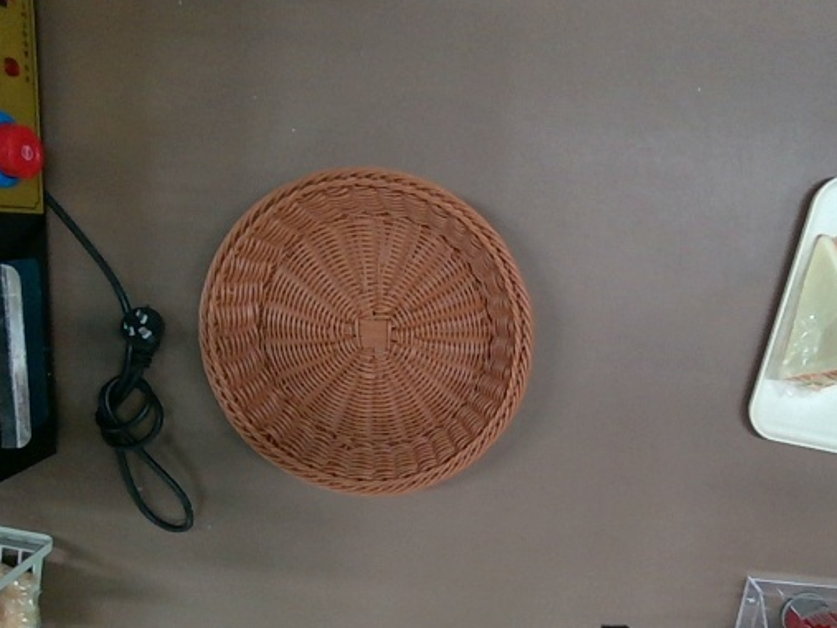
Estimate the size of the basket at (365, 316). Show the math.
True size ≈ 29.1 cm
Edges: (200, 331), (532, 331)
Size in the image = 532 - 200 = 332 px
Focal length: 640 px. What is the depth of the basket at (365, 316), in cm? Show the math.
Depth = focal length · true size / size in the image = 640 · 29.1 / 332 = 56.1 cm
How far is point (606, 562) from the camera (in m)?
0.686
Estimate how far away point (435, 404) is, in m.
0.623
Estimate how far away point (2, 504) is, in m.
0.644
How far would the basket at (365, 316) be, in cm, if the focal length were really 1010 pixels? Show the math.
Depth = focal length · true size / size in the image = 1010 · 29.1 / 332 = 88.5 cm
